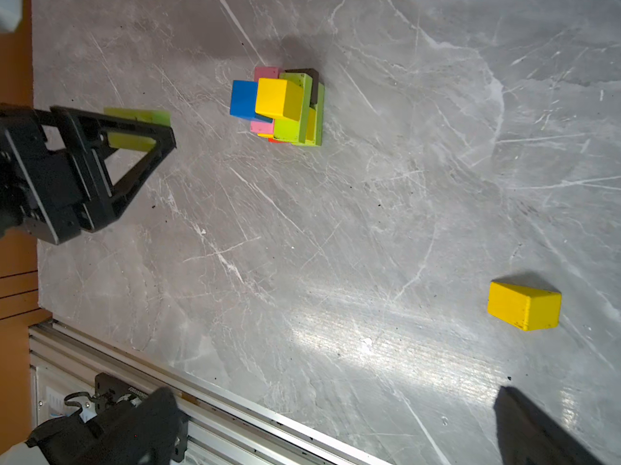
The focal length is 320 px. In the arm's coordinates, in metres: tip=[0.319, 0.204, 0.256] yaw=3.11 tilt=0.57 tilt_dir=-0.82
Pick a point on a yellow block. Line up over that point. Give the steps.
Yellow block: pixel (526, 307)
Where the gripper would land: (434, 256)
Error right in the picture: about 0.076 m
Error up in the picture: about -0.029 m
Picture right, in the arm's axes = (cos(yaw), sin(yaw)) = (cos(3.11), sin(3.11)) = (-1.000, 0.032)
Picture up, in the arm's axes = (-sin(yaw), cos(yaw)) = (-0.032, -1.000)
Move = error right * picture right + error up * picture up = 0.076 * (-1.000, 0.032) + (-0.029) * (-0.032, -1.000) = (-0.075, 0.031) m
New position = tip + move = (0.319, 0.204) + (-0.075, 0.031) = (0.244, 0.235) m
Length of the move = sqrt((-0.075)^2 + 0.031^2) = 0.081 m
Already lined up (within 0.02 m)? 0.081 >= 0.02, so no
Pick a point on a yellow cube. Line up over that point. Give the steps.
Yellow cube: pixel (279, 95)
Where the gripper would land: (434, 256)
Error right in the picture: about -0.123 m
Error up in the picture: about 0.138 m
Picture right, in the arm's axes = (cos(yaw), sin(yaw)) = (cos(3.11), sin(3.11)) = (-1.000, 0.032)
Picture up, in the arm's axes = (-sin(yaw), cos(yaw)) = (-0.032, -1.000)
Move = error right * picture right + error up * picture up = -0.123 * (-1.000, 0.032) + 0.138 * (-0.032, -1.000) = (0.119, -0.142) m
New position = tip + move = (0.319, 0.204) + (0.119, -0.142) = (0.438, 0.062) m
Length of the move = sqrt(0.119^2 + (-0.142)^2) = 0.185 m
Already lined up (within 0.02 m)? 0.185 >= 0.02, so no
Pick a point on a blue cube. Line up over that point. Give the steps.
Blue cube: pixel (244, 87)
Where the gripper would land: (434, 256)
Error right in the picture: about -0.161 m
Error up in the picture: about 0.148 m
Picture right, in the arm's axes = (cos(yaw), sin(yaw)) = (cos(3.11), sin(3.11)) = (-1.000, 0.032)
Picture up, in the arm's axes = (-sin(yaw), cos(yaw)) = (-0.032, -1.000)
Move = error right * picture right + error up * picture up = -0.161 * (-1.000, 0.032) + 0.148 * (-0.032, -1.000) = (0.156, -0.153) m
New position = tip + move = (0.319, 0.204) + (0.156, -0.153) = (0.475, 0.051) m
Length of the move = sqrt(0.156^2 + (-0.153)^2) = 0.219 m
Already lined up (within 0.02 m)? 0.219 >= 0.02, so no
